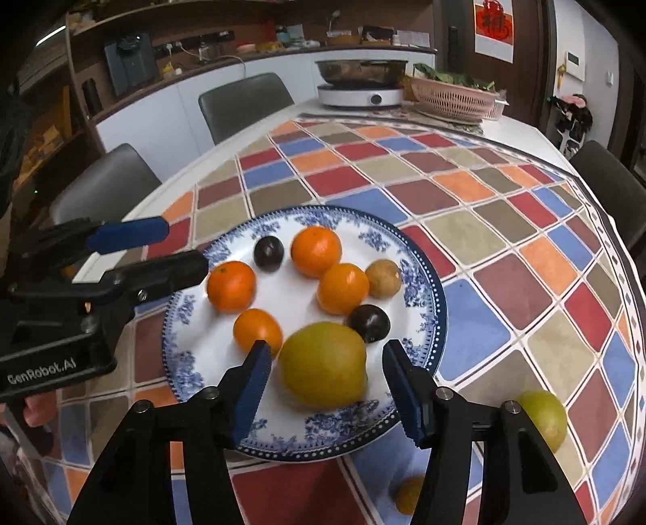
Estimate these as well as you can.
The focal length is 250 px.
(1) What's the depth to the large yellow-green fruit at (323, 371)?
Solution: 111 mm
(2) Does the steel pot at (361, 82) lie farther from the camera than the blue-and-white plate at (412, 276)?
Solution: yep
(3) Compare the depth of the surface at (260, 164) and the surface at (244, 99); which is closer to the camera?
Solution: the surface at (260, 164)
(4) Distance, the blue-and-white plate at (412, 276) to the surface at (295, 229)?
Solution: 116 mm
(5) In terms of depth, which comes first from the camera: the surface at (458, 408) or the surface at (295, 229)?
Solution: the surface at (458, 408)
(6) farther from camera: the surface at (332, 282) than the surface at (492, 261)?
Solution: nope
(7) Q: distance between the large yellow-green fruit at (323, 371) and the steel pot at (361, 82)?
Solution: 667 mm
